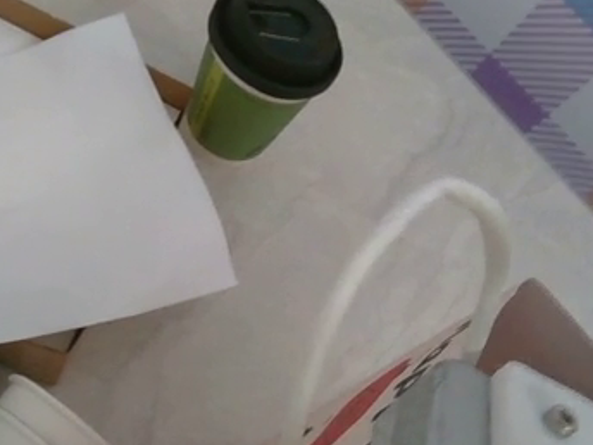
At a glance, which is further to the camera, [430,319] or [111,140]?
[430,319]

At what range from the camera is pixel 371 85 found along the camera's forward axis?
2.022ft

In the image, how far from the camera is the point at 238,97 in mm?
427

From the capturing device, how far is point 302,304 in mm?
478

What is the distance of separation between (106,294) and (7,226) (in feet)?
0.222

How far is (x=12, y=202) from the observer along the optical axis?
372 mm

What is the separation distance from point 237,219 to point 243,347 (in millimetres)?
96

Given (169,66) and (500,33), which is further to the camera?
(500,33)

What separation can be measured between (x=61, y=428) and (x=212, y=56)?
9.45 inches

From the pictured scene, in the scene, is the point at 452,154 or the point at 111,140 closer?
the point at 111,140

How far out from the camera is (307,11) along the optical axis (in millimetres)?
436

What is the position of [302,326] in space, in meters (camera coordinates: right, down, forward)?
(0.004, 0.072, 0.469)

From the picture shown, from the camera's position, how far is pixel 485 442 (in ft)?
0.366

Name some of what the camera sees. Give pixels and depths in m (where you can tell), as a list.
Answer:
- cord handle (337, 300)
- coffee cup (266, 69): 0.408 m

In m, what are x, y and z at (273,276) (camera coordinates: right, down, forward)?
(-0.017, 0.039, 0.478)

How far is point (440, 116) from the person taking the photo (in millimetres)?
636

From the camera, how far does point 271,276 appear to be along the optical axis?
1.568 feet

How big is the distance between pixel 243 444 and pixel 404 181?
0.266 m
